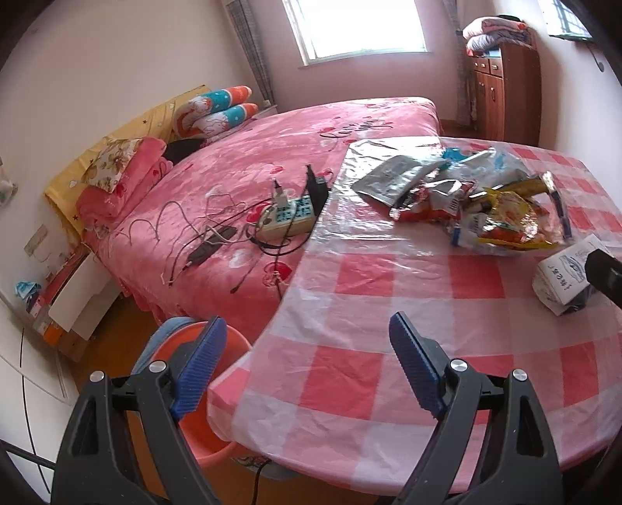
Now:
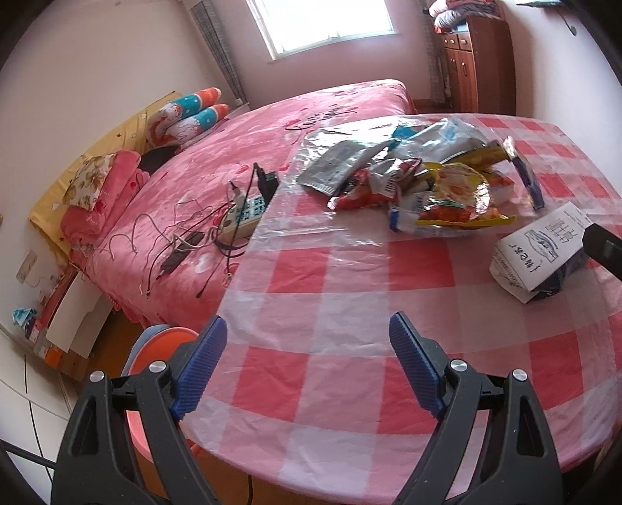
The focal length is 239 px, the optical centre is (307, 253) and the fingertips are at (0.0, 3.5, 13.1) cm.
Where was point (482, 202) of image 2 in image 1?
[531, 228]
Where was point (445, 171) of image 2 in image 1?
[502, 197]
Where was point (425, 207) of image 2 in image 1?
[485, 227]
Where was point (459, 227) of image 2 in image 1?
[512, 247]
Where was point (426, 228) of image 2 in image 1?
[483, 246]
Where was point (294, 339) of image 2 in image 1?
[367, 339]
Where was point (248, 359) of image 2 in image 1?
[317, 359]
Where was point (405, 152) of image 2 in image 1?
[457, 174]
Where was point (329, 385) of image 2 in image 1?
[405, 383]
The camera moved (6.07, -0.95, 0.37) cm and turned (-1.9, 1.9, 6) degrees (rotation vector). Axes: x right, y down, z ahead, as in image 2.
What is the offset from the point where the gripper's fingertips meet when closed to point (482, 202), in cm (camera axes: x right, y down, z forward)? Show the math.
Match in image 1: (531, 228)
Lens distortion: too large to triangulate
Estimated depth ≈ 14.8 cm
Right of the camera ≈ 13.8 cm
Down from the camera ≈ -4.0 cm
From the fingertips = (right, down, depth) - fingertips = (13.8, -4.0, 14.8) - (0.0, 3.5, 13.1) = (13.8, -7.5, 1.7) cm
Would closing now pinch that exact spot? no
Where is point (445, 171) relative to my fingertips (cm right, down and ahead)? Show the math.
Match in image 1: (502, 197)
Lens distortion: too large to triangulate
Estimated depth ≈ 17.3 cm
Right of the camera ≈ 12.0 cm
Down from the camera ≈ -7.2 cm
From the fingertips = (right, down, depth) - fingertips = (12.0, -7.2, 17.3) - (0.0, 3.5, 13.1) = (12.0, -10.7, 4.2) cm
Would closing now pinch that exact spot? no
